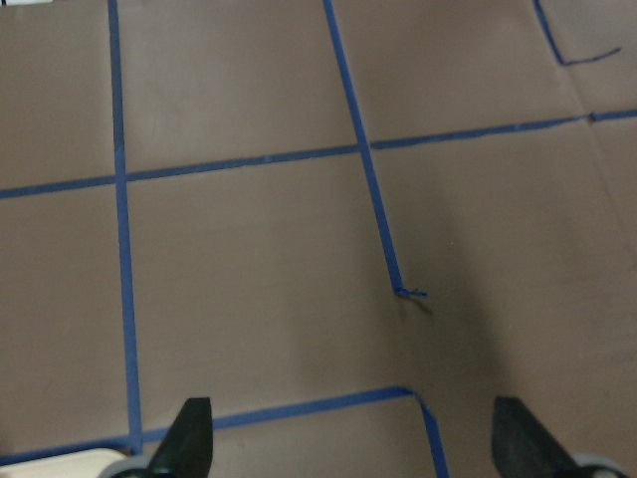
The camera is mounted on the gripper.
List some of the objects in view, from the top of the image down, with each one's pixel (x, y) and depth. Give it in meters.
blue tape: [546, 31], 0.532 m
blue tape: [526, 126], 0.488 m
blue tape: [31, 190], 0.435 m
blue tape: [125, 268], 0.415 m
blue tape: [271, 414], 0.383 m
blue tape: [118, 442], 0.371 m

